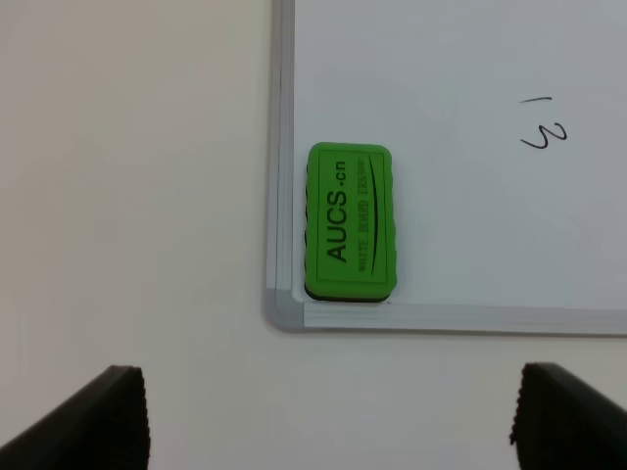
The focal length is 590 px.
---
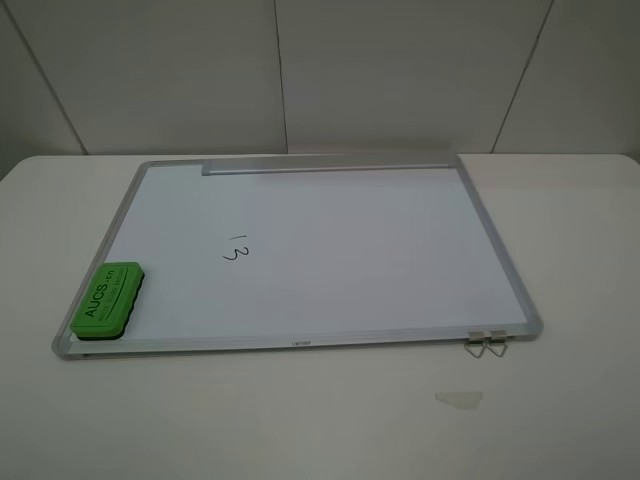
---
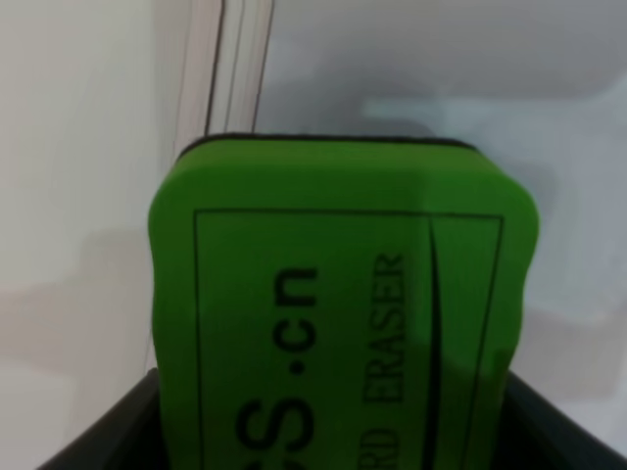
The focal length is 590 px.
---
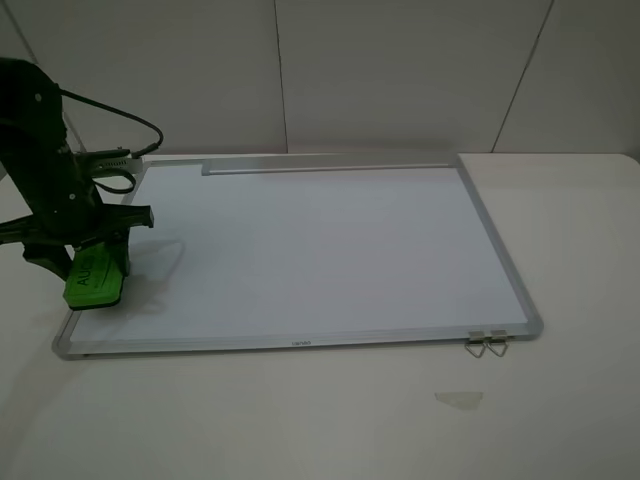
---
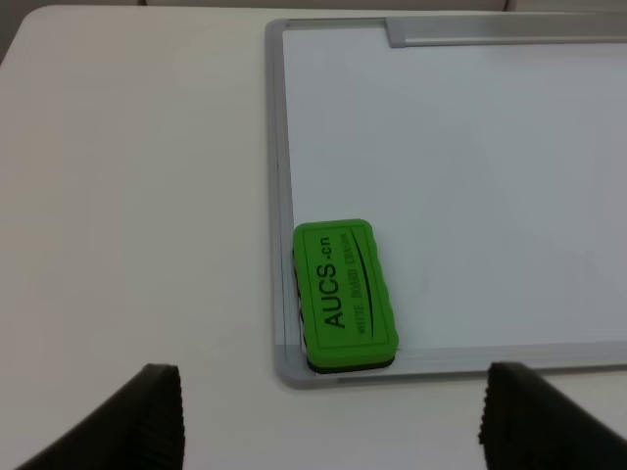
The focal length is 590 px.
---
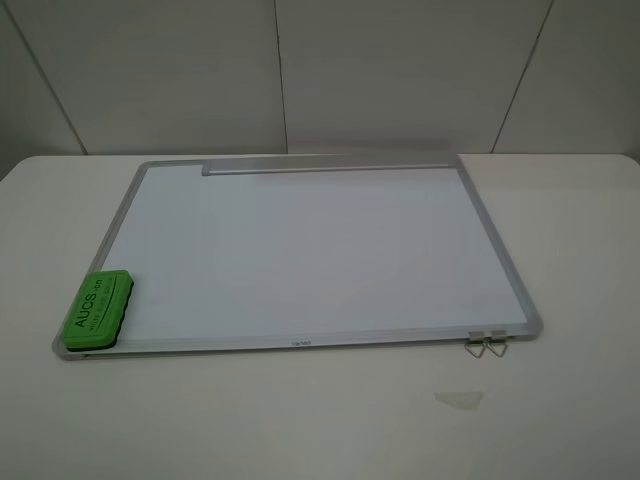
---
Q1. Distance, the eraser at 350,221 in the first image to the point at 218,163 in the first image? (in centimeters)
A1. 10.5

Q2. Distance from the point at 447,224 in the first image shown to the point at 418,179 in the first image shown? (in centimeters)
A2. 3.9

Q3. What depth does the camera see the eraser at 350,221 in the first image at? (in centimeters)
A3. 38.5

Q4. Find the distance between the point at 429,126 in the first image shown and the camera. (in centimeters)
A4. 44.6

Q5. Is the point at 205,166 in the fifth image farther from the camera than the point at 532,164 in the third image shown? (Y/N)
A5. Y

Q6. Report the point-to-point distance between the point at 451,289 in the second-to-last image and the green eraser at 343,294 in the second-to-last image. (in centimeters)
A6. 8.3

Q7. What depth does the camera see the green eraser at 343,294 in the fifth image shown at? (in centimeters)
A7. 39.0

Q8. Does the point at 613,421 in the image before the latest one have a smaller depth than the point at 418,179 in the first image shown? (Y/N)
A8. Y

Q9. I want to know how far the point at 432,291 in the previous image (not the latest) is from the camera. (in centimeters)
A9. 41.9

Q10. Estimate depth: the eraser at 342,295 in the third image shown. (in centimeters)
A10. 8.7

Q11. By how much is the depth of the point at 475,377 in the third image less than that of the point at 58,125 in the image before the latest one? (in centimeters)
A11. 41.4

